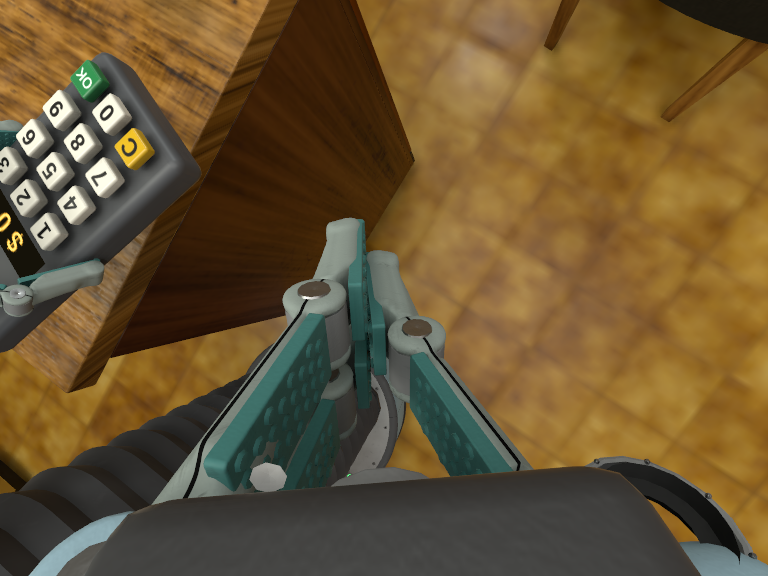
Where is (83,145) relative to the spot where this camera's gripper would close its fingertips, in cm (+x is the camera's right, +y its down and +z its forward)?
(-19.7, -9.8, 12.4)

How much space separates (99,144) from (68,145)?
2.1 centimetres

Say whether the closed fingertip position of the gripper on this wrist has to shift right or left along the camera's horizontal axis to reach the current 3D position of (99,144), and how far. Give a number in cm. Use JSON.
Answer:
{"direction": "left", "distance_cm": 18.8}

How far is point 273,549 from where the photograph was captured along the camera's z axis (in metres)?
0.019

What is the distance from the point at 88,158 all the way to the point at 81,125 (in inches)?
0.84

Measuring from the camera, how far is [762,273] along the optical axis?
1.095 meters

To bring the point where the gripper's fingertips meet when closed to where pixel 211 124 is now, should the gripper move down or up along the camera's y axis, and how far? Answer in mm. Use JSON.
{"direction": "up", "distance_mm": 187}

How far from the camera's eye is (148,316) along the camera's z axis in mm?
525

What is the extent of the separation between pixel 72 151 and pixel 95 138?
1.8cm

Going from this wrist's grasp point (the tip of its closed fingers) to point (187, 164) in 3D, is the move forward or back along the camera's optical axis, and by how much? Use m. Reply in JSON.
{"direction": "forward", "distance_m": 0.133}

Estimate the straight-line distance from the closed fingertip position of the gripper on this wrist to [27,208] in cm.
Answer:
28.7

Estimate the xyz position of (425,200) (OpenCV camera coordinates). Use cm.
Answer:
(13.9, -29.3, 127.1)

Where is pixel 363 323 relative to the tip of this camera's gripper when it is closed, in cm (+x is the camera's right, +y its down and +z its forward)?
(0.1, 0.7, -3.3)

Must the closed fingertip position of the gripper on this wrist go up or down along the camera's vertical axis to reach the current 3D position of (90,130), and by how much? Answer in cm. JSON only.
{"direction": "up", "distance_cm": 11.0}

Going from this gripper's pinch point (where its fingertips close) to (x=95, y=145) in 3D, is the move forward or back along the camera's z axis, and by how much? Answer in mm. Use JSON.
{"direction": "forward", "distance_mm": 124}

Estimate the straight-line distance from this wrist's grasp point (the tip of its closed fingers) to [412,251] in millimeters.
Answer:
1164

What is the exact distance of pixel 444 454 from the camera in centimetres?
8.2

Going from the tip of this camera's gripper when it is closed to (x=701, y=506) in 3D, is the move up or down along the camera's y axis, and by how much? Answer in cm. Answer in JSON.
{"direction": "down", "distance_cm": 2.3}

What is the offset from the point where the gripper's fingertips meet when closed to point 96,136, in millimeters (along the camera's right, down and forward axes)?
(-193, -107, 130)

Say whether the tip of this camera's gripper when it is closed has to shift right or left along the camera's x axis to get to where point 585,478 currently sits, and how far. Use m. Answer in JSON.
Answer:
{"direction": "right", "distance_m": 0.018}
